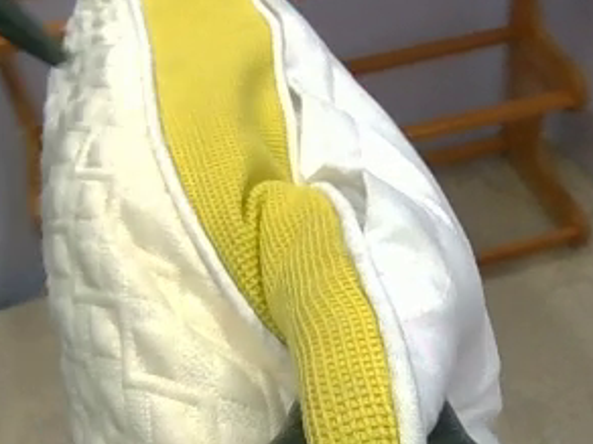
Relative to the camera, point (x=256, y=268) sits at a depth of 0.137 meters.
From where the picture was taken, point (x=358, y=428) is about 0.098 meters away.
Relative to the camera, point (x=289, y=394) sits at a depth of 0.130 meters.
Depth-wise, of point (x=90, y=47) and point (x=567, y=69), the nearer is point (x=90, y=47).
